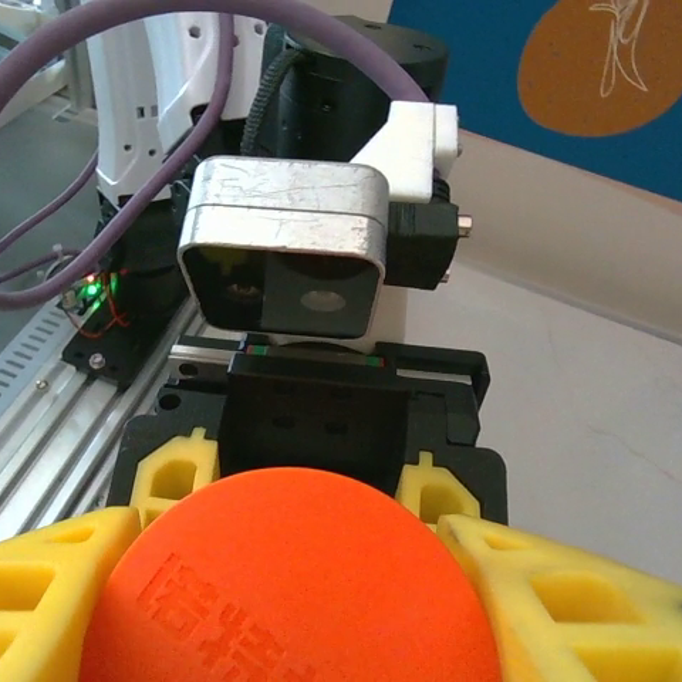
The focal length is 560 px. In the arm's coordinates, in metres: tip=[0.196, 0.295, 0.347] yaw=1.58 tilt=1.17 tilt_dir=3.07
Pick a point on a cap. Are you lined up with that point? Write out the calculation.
Cap: at (300, 583)
Spot straight below the gripper: (290, 540)
Gap right in the image ≈ -0.003 m
Gap up in the image ≈ -0.014 m
Image right, in the arm's axes = (cos(yaw), sin(yaw)) = (cos(1.58), sin(1.58)) = (-0.009, 1.000)
Image up, in the arm's axes = (-sin(yaw), cos(yaw)) = (-1.000, -0.009)
Move = gap right · image right + gap up · image up = -0.003 · (-0.009, 1.000) + (-0.014) · (-1.000, -0.009) = (0.014, -0.003) m
Goal = tip + move = (0.196, 0.295) + (0.014, -0.003) = (0.210, 0.292) m
Length of the move = √(0.014² + (-0.003)²) = 0.014 m
Lined up (within 0.02 m)? 0.014 < 0.02, so yes
